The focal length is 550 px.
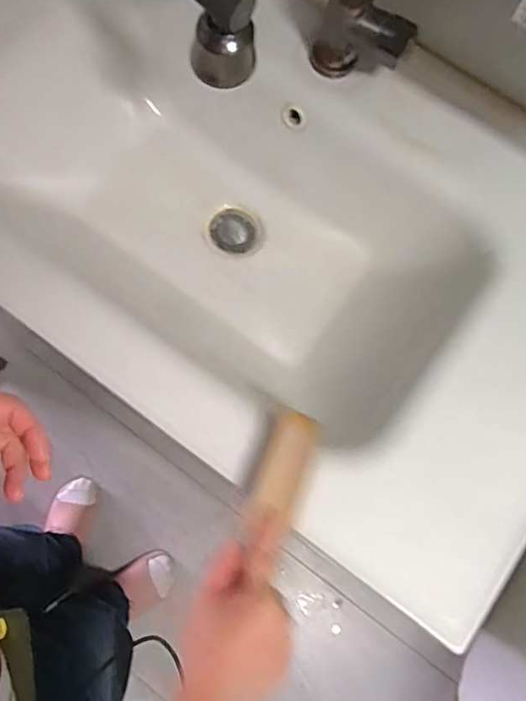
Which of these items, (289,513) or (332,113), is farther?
(332,113)

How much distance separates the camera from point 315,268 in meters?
0.650

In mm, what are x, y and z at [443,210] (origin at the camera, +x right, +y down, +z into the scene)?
(182, -144, 584)

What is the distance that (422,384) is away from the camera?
521mm

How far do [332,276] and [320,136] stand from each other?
0.506ft

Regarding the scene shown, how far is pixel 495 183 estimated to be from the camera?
59.4cm

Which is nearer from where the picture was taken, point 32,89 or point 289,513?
point 289,513

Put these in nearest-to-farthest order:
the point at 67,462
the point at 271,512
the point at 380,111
the point at 271,512
the point at 380,111
the point at 67,462

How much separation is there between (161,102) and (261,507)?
0.486 metres

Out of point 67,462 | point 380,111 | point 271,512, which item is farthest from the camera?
point 67,462

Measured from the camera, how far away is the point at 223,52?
0.415 metres

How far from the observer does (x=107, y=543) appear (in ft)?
3.911

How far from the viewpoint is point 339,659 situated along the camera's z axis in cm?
118.6

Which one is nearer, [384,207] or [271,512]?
[271,512]

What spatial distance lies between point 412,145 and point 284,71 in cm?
16.1

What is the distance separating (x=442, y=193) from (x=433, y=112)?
82 millimetres

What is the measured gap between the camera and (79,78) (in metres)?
0.634

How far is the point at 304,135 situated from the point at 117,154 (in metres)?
0.230

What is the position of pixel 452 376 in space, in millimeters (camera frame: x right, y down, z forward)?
(171, 24, 522)

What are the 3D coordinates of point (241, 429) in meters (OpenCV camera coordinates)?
(-0.021, 0.070, 0.484)

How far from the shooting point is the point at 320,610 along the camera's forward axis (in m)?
1.208

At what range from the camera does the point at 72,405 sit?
1.229 m

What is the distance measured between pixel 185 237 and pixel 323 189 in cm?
17.2
